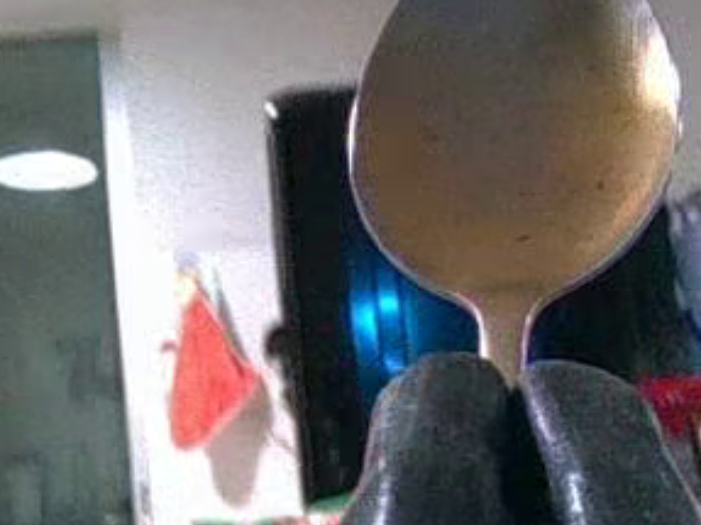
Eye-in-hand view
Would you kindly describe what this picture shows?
Two dark gripper fingers hold a metal spoon upright in an indoor space, with a blurred background containing a white wall, a dark panel with blue reflections and a hanging red item.
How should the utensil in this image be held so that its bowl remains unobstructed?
Firmly by the handle.
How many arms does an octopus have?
An octopus has eight arms.
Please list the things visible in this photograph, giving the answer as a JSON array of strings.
["spoon", "gripper fingers", "hanging red cloth-like item", "dark panel with blue reflections", "white wall", "bright oval light", "red object at the right edge"]
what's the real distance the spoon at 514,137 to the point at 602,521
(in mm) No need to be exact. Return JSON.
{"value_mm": 75}
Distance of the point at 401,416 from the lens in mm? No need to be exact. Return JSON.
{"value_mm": 88}
